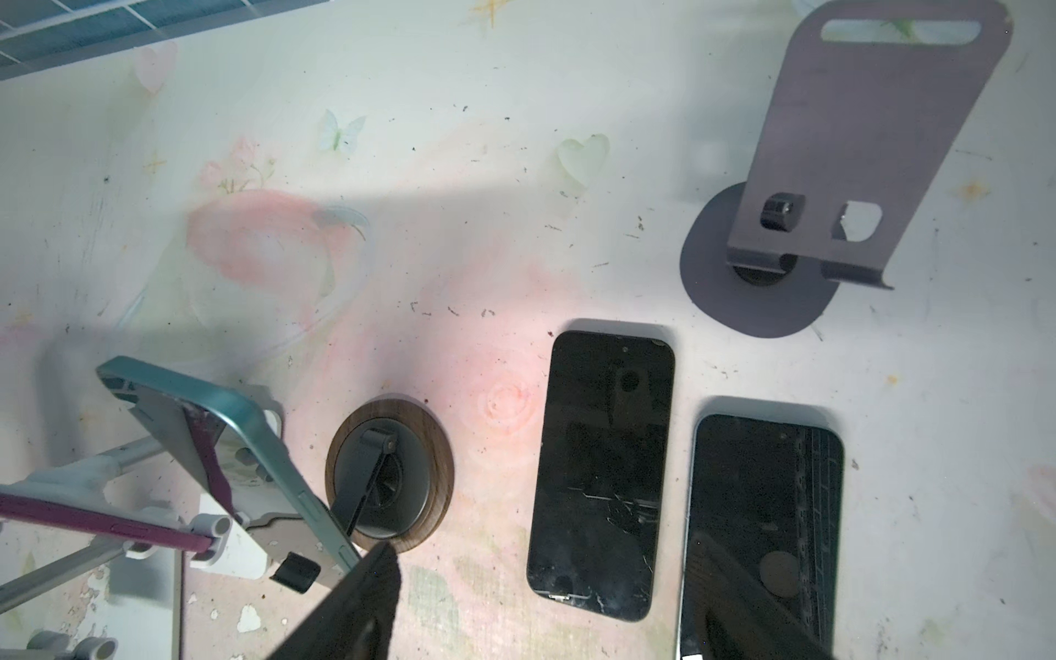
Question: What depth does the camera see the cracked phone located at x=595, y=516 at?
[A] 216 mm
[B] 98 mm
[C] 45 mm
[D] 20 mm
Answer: [A] 216 mm

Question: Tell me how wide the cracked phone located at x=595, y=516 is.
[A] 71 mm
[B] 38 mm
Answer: [A] 71 mm

